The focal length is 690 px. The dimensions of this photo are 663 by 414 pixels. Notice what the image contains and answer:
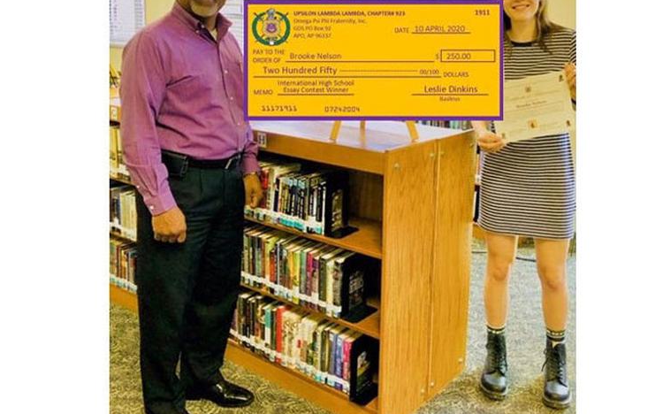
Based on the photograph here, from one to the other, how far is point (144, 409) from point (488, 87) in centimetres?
134

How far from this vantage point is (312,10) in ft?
4.61

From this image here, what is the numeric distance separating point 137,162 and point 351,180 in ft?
2.52

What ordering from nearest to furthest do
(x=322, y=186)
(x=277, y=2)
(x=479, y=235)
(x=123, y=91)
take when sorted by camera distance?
1. (x=277, y=2)
2. (x=123, y=91)
3. (x=322, y=186)
4. (x=479, y=235)

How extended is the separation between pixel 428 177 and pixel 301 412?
0.82m

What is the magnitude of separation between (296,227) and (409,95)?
0.80 metres

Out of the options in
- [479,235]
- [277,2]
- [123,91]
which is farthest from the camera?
[479,235]

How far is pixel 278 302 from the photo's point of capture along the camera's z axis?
229 centimetres

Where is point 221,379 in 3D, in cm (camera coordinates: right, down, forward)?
(-34, 53, 215)

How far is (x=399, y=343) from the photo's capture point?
2028 mm

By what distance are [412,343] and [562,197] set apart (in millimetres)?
617

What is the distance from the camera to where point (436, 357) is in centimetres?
221

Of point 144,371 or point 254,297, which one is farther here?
point 254,297

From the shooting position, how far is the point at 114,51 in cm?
151

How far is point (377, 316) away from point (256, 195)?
513 millimetres

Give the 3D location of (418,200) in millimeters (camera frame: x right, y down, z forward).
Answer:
(249, -19, 1963)

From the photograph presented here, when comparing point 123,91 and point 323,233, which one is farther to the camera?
point 323,233

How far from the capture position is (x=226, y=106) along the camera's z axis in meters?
1.78

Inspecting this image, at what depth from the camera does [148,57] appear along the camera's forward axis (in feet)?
5.47

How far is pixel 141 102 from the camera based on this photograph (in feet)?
5.52

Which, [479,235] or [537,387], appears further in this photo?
[479,235]

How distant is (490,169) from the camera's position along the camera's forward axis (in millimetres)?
2023

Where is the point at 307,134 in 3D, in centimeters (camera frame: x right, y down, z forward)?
(-7, -21, 200)
